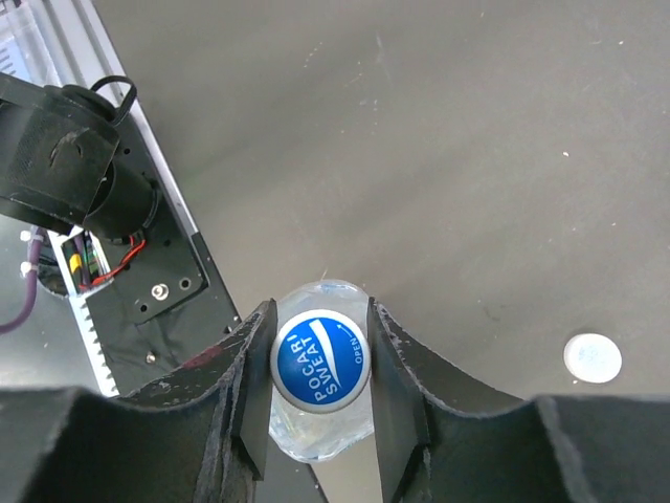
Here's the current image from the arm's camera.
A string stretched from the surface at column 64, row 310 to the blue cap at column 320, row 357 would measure 13.0 inches.
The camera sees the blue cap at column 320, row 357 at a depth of 4.7 inches.
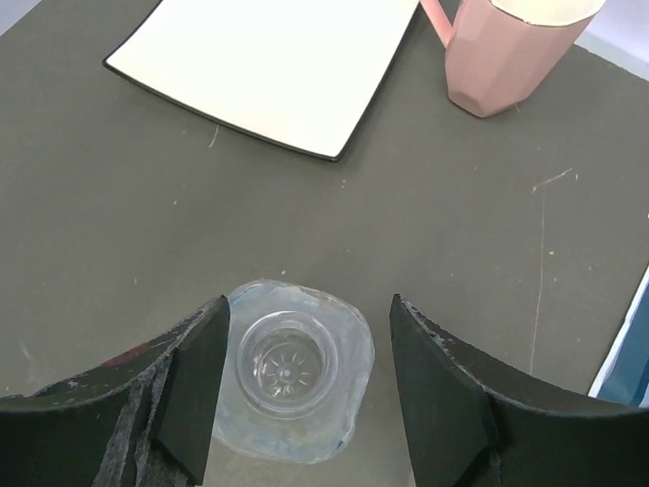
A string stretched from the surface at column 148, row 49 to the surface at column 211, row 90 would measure 2.7 inches.
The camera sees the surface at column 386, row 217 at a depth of 13.3 inches.
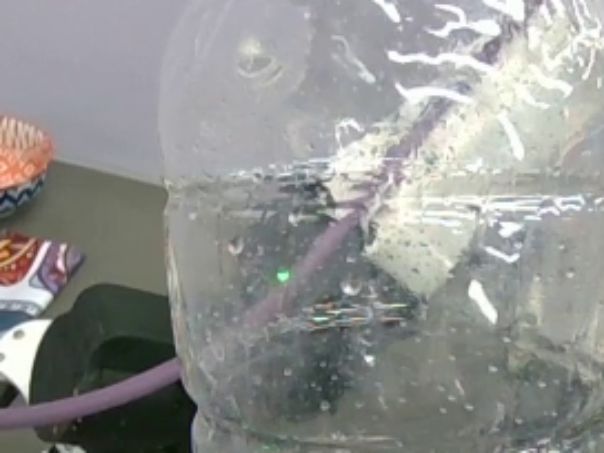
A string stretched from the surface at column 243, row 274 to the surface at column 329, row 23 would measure 1.0 inches.
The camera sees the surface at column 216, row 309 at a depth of 3.6 inches.
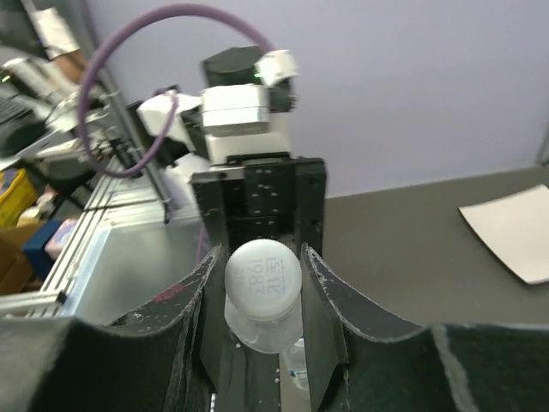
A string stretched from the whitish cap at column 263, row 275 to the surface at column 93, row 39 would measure 27.8 inches.
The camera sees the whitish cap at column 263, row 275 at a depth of 5.2 inches.
